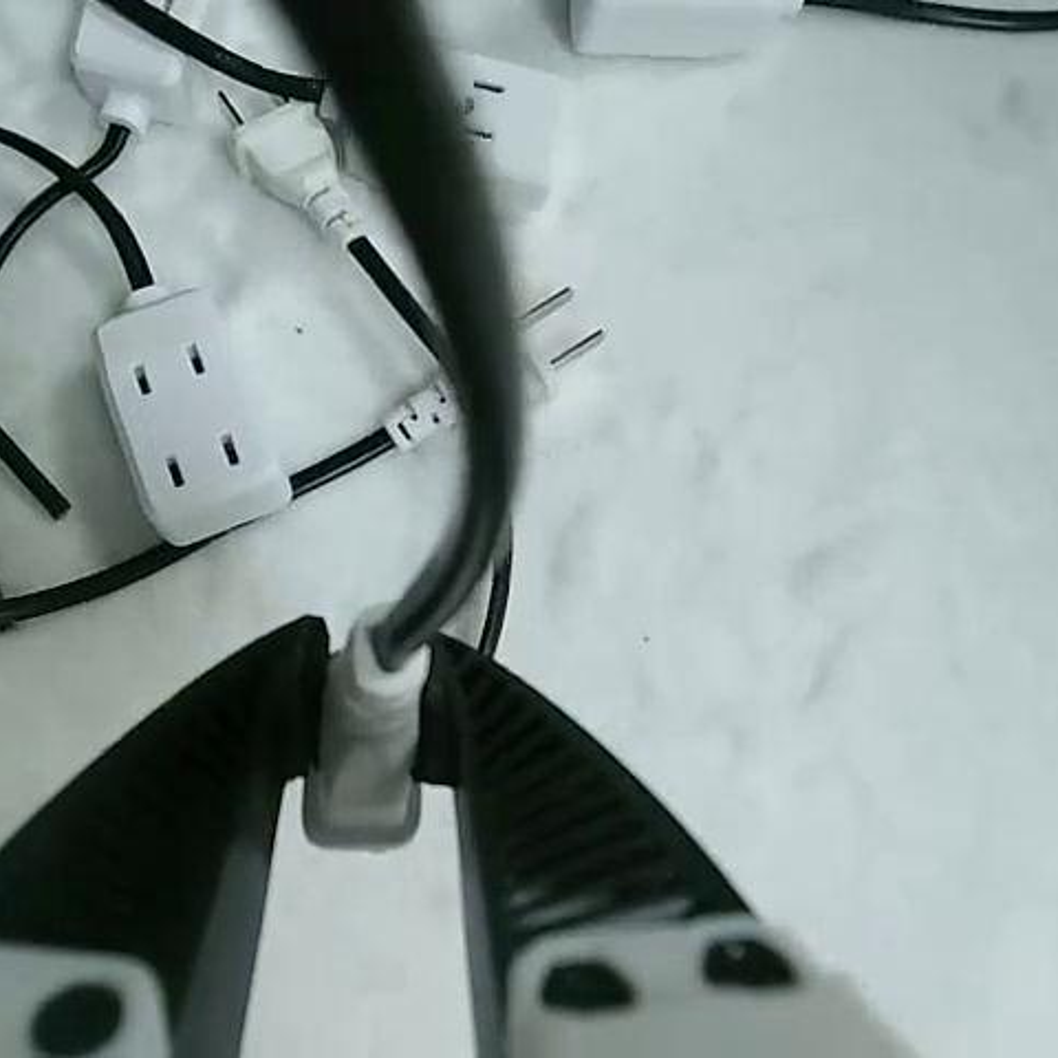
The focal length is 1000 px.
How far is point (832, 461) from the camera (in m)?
0.225
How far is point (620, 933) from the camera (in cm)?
8.1
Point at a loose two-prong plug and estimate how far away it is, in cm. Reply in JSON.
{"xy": [541, 380], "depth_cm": 22.1}
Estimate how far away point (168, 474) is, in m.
0.206
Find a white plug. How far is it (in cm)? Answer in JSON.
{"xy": [360, 770], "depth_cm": 12.7}
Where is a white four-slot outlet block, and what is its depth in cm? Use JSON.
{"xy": [188, 417], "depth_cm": 20.9}
